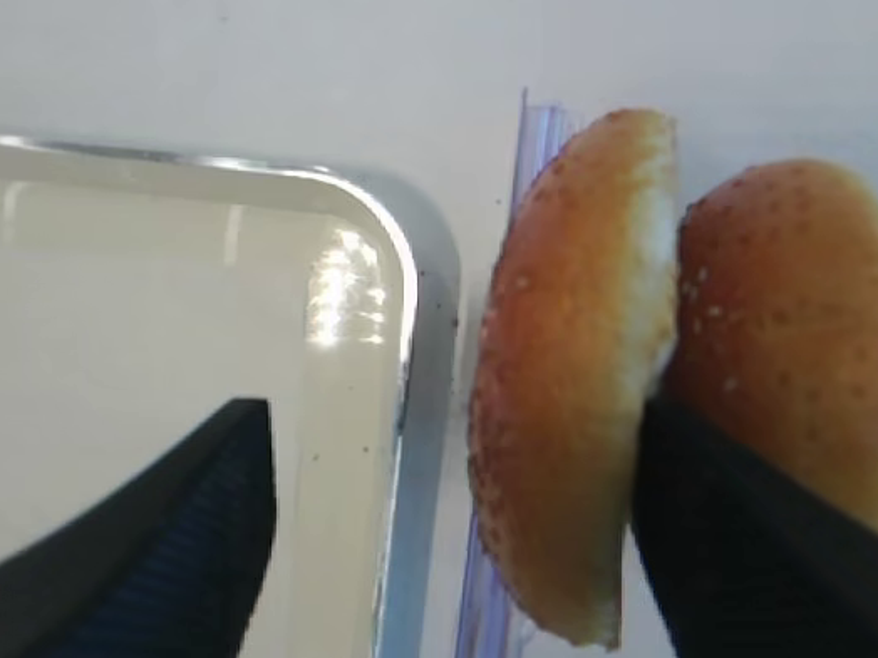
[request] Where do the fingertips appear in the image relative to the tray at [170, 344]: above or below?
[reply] below
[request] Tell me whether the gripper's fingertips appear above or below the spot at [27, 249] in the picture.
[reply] below
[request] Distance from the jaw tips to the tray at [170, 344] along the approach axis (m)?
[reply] 0.098 m
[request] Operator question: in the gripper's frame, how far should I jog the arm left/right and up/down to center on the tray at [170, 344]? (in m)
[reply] left: 0.078 m; down: 0.029 m
